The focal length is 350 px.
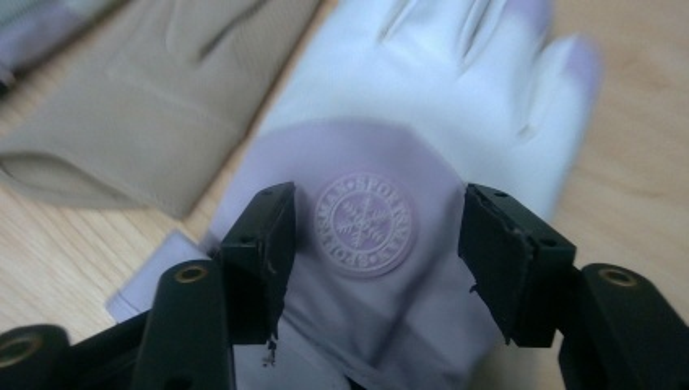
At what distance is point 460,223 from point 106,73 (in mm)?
184

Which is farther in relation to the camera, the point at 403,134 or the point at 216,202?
the point at 216,202

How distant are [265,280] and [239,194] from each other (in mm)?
44

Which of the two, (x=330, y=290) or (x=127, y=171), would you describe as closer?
(x=330, y=290)

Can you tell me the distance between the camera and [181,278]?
0.205 ft

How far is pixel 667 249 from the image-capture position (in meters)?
0.157

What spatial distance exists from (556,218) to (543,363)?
0.062 meters

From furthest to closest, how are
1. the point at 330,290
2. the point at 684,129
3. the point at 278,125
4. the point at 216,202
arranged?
the point at 684,129 > the point at 216,202 > the point at 278,125 > the point at 330,290

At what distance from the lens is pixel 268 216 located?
0.078m

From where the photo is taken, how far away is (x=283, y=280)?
8.2 centimetres

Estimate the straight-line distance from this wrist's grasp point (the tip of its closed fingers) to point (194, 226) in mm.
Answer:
82

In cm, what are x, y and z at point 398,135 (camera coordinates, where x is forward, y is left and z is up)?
(10.0, -1.6, 1.7)

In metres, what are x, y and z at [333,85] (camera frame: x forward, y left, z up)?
(0.124, 0.003, 0.038)

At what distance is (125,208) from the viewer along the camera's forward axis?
0.500ft

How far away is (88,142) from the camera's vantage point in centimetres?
15.9

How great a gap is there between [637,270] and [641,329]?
0.131 meters

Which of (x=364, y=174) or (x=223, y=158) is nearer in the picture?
(x=364, y=174)

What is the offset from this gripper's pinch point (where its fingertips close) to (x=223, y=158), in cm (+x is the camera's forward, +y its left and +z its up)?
(5.0, 6.4, 2.3)

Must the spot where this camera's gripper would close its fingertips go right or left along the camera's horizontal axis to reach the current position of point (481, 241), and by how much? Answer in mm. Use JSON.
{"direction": "right", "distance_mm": 24}

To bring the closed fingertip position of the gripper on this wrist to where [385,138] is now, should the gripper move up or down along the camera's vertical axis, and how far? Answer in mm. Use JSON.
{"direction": "up", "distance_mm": 22}

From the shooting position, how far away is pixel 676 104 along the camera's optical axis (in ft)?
0.609

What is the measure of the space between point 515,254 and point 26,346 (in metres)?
0.084

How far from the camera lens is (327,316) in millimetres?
98

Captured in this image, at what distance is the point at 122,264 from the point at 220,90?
91 mm

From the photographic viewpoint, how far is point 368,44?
125mm

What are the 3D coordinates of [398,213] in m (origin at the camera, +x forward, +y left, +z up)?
(0.093, -0.014, -0.005)

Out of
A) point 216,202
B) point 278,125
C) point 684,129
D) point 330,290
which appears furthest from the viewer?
point 684,129
